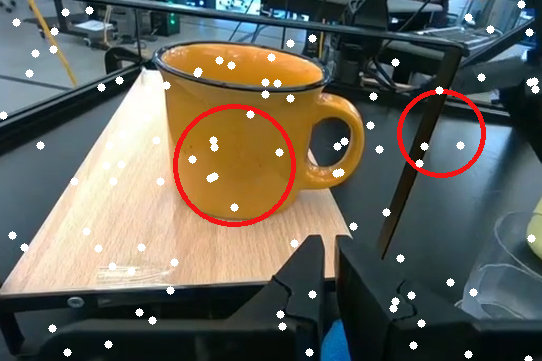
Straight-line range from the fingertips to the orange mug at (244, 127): 4 inches.
